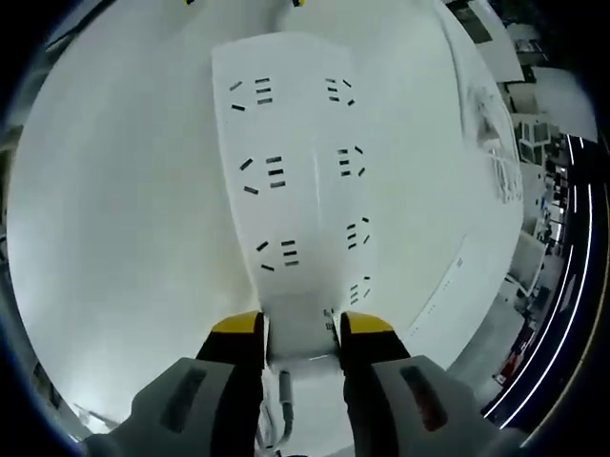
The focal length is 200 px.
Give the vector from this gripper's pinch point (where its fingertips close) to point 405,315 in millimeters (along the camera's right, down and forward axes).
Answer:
(118, 55, 88)

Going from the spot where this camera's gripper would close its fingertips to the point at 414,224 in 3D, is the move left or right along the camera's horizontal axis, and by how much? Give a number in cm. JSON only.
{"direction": "right", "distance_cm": 9.7}

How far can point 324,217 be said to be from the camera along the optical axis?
11.0 centimetres

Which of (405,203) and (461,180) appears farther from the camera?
(461,180)

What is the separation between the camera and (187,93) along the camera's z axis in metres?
0.092

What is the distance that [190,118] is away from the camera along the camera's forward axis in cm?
9.8

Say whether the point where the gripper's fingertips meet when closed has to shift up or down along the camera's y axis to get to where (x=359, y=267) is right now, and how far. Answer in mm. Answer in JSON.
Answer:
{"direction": "up", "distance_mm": 29}

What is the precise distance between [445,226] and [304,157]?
0.659 feet

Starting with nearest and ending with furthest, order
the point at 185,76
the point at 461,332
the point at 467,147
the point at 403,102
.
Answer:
1. the point at 185,76
2. the point at 403,102
3. the point at 467,147
4. the point at 461,332

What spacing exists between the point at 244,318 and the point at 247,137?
0.090 m

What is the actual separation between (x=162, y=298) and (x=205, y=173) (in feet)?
0.321

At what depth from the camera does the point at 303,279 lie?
0.115 m

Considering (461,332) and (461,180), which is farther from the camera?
(461,332)

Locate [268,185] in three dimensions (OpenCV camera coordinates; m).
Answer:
(-0.018, -0.022, 0.097)

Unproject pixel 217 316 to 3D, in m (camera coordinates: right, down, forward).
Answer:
(-0.066, 0.068, 0.136)

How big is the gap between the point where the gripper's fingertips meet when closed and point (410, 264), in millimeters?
121

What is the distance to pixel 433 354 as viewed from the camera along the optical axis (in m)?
0.322

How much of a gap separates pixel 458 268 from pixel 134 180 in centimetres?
39.3

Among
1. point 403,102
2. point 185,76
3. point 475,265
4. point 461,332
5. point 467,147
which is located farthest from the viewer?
point 461,332

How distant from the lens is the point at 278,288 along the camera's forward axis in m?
0.113

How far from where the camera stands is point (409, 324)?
0.226 meters

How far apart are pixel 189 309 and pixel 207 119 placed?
0.135 meters

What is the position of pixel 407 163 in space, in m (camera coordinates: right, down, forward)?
(0.093, -0.059, 0.158)

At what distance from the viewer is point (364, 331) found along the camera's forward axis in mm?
80

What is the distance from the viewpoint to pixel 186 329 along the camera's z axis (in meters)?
0.129

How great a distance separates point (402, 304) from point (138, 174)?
0.913 feet

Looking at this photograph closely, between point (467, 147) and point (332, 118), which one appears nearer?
point (332, 118)
